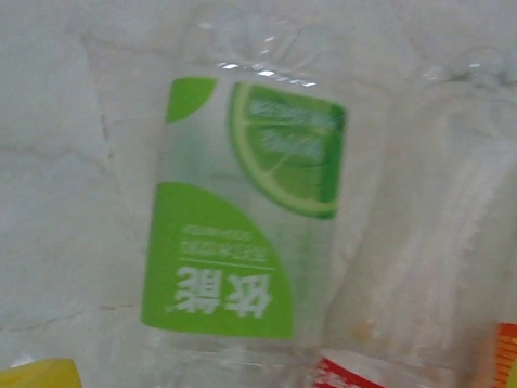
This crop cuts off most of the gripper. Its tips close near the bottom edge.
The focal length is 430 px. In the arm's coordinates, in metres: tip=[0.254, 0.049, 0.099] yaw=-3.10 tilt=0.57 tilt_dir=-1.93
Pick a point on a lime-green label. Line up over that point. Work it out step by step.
Lime-green label: at (217, 282)
Going straight down, the gripper lands at: (266, 348)
Gap right in the image: about -0.014 m
Gap up in the image: about 0.020 m
Image right, in the arm's axes = (cos(yaw), sin(yaw)) = (cos(-3.10), sin(-3.10)) = (-0.999, -0.042)
Image up, in the arm's axes = (-sin(yaw), cos(yaw)) = (0.042, -0.999)
Move = gap right * image right + gap up * image up = -0.014 * (-0.999, -0.042) + 0.020 * (0.042, -0.999) = (0.015, -0.019) m
Target = tip + move = (0.254, 0.049) + (0.015, -0.019) = (0.269, 0.030) m
Length of the move = sqrt(0.015^2 + (-0.019)^2) = 0.024 m
Already lined up (within 0.02 m)? 0.024 >= 0.02, so no
